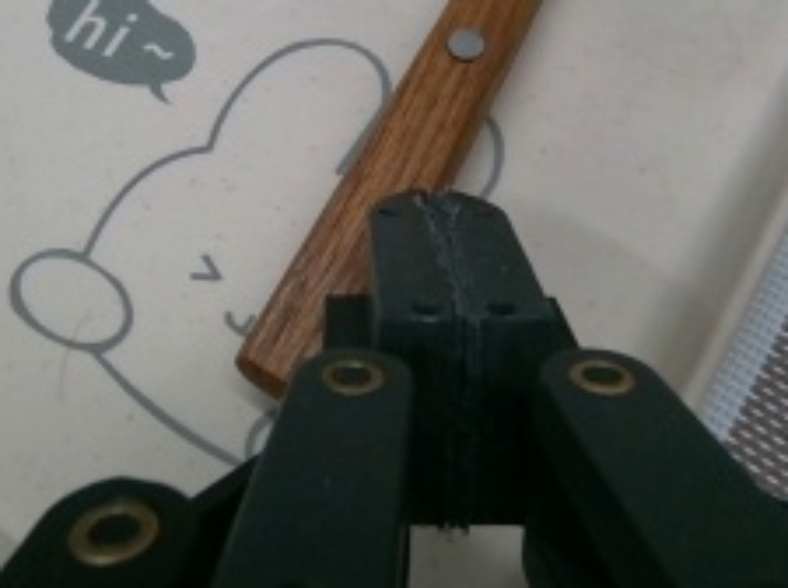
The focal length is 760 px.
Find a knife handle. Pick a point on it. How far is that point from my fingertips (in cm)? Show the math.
Where the fingertips would meet: pixel (423, 250), depth ≈ 11.2 cm
Knife handle: pixel (422, 134), depth ≈ 10.9 cm
Ahead = object depth − fingertip depth = 10.9 − 11.2 = -0.3 cm
Right of the fingertips ≈ 0.0 cm
Down from the fingertips ≈ -1.7 cm
Distance = √(ahead² + right² + down²) = √((-0.3)² + 0.0² + (-1.7)²) = 1.7 cm
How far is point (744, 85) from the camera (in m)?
0.13
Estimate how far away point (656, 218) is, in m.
0.12
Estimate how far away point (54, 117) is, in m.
0.14
